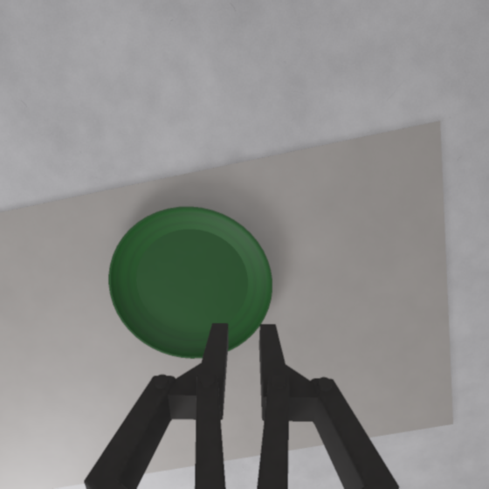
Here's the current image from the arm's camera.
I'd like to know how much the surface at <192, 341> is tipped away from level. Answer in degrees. 22°
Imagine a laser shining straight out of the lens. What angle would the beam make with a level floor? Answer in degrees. 74°
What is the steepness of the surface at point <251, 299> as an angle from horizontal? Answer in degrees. 20°
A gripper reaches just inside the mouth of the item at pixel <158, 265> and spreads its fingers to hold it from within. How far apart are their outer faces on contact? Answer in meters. 0.132 metres
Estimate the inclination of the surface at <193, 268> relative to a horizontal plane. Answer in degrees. 0°
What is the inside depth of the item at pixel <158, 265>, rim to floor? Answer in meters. 0.009 metres
